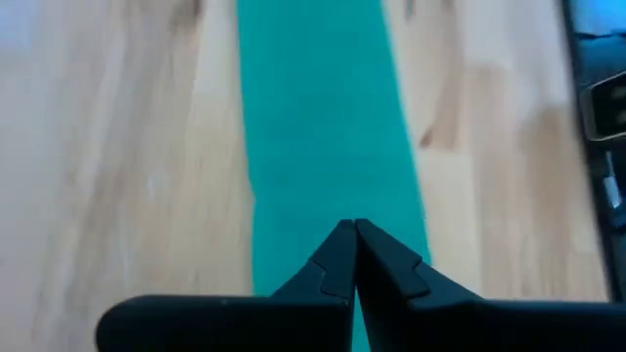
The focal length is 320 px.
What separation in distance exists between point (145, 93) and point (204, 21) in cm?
5.8

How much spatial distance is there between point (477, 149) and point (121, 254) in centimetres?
22.1

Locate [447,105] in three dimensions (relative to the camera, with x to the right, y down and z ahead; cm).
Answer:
(9.1, -5.2, 21.9)

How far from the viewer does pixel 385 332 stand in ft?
0.215

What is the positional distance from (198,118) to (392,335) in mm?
149

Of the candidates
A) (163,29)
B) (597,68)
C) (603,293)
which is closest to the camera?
(163,29)

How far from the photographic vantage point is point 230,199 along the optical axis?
164 millimetres

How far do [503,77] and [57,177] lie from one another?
28.8 centimetres

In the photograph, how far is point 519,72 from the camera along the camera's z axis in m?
0.243

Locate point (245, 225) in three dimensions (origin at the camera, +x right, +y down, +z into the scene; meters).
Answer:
(-0.036, 0.024, 0.163)

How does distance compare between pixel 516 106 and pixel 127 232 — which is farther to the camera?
pixel 516 106

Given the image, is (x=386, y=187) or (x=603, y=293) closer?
(x=386, y=187)

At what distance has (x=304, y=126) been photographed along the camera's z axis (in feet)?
0.609

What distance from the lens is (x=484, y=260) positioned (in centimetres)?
19.6

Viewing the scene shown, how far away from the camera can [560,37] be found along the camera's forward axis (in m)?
0.254

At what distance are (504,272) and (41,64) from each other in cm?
28.4

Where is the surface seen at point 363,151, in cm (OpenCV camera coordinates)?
(2.9, -1.7, 19.2)

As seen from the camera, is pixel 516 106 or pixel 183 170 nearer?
pixel 183 170

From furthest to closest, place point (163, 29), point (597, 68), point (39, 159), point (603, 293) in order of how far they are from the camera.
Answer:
point (597, 68)
point (603, 293)
point (163, 29)
point (39, 159)

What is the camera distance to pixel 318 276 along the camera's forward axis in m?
0.064

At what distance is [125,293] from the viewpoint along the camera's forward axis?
0.463 ft

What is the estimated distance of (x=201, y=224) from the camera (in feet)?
0.516

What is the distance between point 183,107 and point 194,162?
0.105ft
